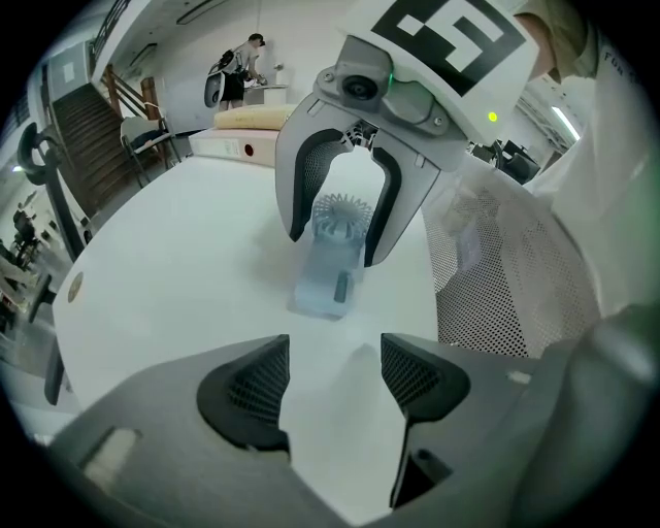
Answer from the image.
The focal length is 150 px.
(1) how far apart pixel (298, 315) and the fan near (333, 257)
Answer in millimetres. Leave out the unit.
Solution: 62
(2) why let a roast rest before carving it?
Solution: Resting lets the juices settle so less runs out when you cut it.
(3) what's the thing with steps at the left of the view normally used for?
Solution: It's a staircase, used for walking up or down between floors.
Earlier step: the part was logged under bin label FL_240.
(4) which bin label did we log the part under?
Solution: The part was logged under bin label FL_240.
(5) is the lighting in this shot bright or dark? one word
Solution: Bright
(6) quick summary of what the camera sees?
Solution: A gripper with a black-and-white marker is over a translucent pale blue object on a white table, with another gripper's jaws in the foreground and a person and stairs in the background.
